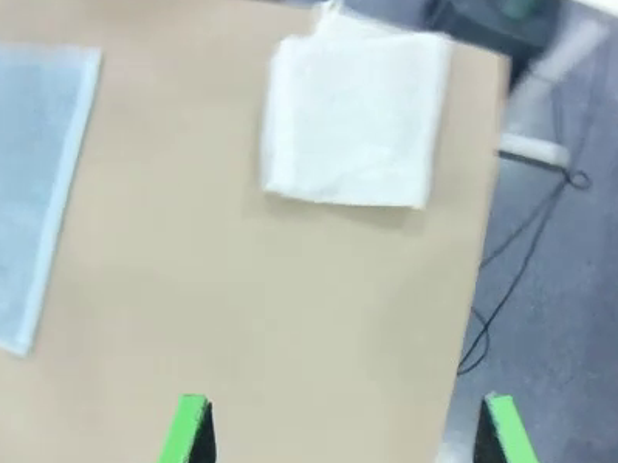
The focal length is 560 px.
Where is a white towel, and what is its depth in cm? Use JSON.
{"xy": [352, 118], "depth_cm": 55.5}
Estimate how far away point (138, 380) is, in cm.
54.1
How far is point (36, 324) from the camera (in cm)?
53.9
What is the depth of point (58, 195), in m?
0.552
